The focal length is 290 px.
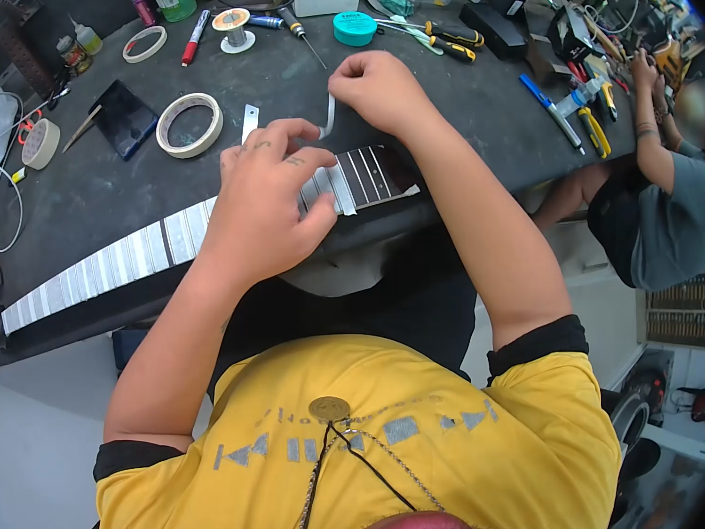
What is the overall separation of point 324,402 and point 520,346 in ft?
0.723

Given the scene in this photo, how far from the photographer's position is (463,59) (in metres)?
0.360

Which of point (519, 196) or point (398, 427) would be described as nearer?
point (398, 427)

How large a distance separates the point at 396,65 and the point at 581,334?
0.347m

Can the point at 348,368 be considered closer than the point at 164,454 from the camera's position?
No

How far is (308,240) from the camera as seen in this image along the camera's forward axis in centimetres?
23.4

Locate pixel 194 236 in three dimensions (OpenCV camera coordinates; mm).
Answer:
(-162, -28, 266)

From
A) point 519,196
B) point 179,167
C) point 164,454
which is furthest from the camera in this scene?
point 519,196

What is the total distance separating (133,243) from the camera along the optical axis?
25.1cm

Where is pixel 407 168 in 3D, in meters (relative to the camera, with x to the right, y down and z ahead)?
(0.065, -0.110, 0.318)

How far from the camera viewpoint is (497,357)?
291mm

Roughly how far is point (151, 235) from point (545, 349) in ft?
1.405

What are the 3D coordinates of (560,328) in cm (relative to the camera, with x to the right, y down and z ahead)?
(21.9, 6.7, 23.8)

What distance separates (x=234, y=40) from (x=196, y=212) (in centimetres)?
28.0

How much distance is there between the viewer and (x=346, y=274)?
3.512ft

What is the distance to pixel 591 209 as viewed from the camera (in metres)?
0.777

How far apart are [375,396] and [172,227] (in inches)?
11.49

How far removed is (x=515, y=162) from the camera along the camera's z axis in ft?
1.197

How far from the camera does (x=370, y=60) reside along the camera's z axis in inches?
9.48

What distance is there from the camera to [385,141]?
31.2cm

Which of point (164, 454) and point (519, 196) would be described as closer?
point (164, 454)

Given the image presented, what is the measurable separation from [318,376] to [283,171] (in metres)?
0.237

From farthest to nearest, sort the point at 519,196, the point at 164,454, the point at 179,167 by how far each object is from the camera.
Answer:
the point at 519,196, the point at 179,167, the point at 164,454
